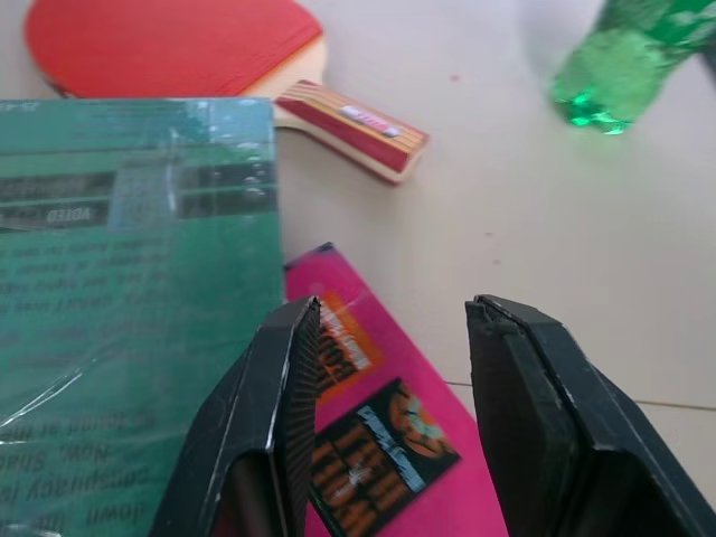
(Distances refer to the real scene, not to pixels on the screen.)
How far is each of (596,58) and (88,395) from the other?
0.945 ft

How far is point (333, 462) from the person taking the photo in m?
0.132

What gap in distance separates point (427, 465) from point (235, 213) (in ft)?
0.323

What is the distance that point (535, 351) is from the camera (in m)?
0.070

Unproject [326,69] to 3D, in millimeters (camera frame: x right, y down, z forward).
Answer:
(-15, -115, 254)

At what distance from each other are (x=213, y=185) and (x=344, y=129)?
9.7cm

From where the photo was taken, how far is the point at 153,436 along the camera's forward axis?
9.5 cm

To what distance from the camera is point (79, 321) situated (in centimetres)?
10.8

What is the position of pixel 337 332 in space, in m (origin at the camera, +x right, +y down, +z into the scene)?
(-0.005, 0.023, 0.154)

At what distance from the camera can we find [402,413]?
0.470 feet

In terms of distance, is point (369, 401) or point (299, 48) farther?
point (299, 48)

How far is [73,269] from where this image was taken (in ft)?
0.385

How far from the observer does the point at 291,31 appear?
260 mm

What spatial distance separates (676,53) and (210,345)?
25.9 cm

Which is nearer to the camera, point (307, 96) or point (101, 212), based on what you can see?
point (101, 212)

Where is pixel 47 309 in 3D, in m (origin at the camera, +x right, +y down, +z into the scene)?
(-0.076, 0.010, 0.109)

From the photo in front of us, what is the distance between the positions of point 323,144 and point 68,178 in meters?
0.122

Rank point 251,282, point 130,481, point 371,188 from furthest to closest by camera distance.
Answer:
point 371,188
point 251,282
point 130,481

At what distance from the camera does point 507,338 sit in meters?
0.073

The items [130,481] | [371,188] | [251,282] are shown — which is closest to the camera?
[130,481]

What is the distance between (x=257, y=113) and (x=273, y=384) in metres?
0.128

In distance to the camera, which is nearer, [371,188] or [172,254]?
[172,254]

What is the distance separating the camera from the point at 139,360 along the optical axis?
0.104m
